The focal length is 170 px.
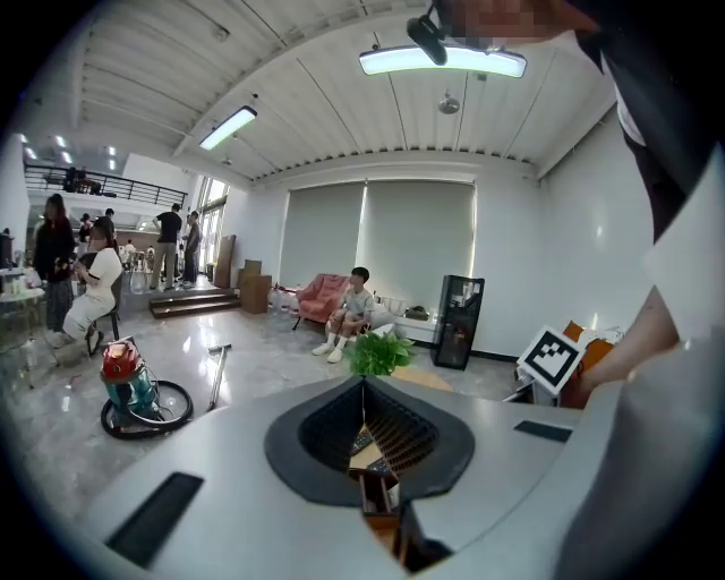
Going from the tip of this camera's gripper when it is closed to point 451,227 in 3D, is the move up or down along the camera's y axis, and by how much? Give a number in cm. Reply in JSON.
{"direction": "up", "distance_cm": 102.0}

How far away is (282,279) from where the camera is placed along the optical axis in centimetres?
333.6

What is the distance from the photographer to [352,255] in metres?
2.811

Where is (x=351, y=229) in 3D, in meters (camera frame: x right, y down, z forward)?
(-0.150, -1.075, 2.792)

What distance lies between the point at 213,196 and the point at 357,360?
6.836 meters

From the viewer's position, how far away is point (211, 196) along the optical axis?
4.096 m

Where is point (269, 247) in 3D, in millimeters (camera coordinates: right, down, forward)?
(-1894, -944, 3251)

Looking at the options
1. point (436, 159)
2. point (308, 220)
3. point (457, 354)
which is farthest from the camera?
point (308, 220)

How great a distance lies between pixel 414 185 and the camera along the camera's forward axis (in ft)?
7.820

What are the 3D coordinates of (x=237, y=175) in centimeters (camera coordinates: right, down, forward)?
(-261.9, -251.6, 275.4)

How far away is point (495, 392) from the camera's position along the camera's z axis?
129.8 cm

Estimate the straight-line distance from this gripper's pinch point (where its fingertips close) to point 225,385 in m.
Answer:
1.537

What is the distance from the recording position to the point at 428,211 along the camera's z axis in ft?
7.700

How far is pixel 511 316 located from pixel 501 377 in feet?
2.912

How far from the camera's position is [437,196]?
7.473 ft

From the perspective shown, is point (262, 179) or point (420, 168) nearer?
point (420, 168)

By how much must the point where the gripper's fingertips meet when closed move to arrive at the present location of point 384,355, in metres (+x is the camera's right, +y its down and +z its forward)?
(0.070, 0.150, 0.428)

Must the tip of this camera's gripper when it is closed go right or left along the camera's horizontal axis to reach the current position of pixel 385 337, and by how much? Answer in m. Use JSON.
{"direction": "right", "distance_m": 0.074}

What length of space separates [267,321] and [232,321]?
1.835 ft

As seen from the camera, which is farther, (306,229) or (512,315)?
(306,229)

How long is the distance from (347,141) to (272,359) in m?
3.037

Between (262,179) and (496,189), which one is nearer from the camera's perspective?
(496,189)

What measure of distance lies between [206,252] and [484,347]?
7096 millimetres

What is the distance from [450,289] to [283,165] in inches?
141.17

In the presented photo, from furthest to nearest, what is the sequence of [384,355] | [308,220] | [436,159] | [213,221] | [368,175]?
[213,221], [308,220], [368,175], [436,159], [384,355]

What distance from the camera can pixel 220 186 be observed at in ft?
13.197

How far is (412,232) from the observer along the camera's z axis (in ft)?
8.053
